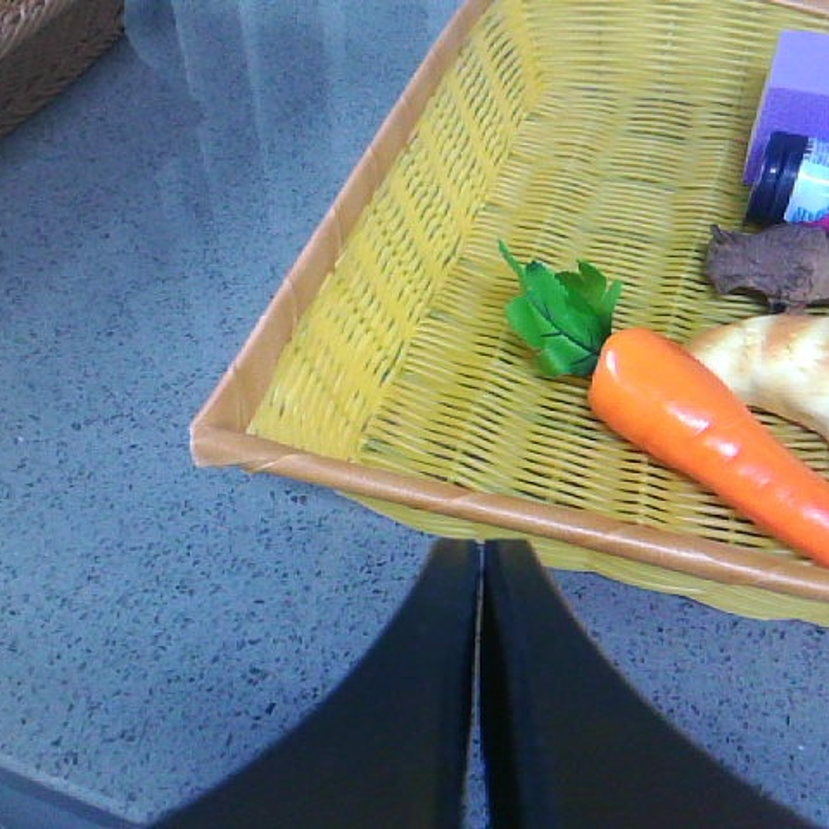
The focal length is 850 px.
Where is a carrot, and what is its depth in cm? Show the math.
Pixel: (655, 396)
Edge pixels: (663, 462), (729, 390)
Size in the image = √((729 − 663)² + (462 − 390)²) = 98 px
True size ≈ 3.6 cm
Distance from the camera = focal length × true size ÷ size in the image = 850 × 3.6 ÷ 98 = 31.2 cm
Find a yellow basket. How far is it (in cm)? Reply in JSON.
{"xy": [567, 130], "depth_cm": 47.5}
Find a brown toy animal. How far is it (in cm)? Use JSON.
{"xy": [790, 263], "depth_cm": 38.0}
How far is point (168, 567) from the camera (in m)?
0.304
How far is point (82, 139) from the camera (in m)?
0.461
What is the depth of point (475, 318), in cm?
37.8
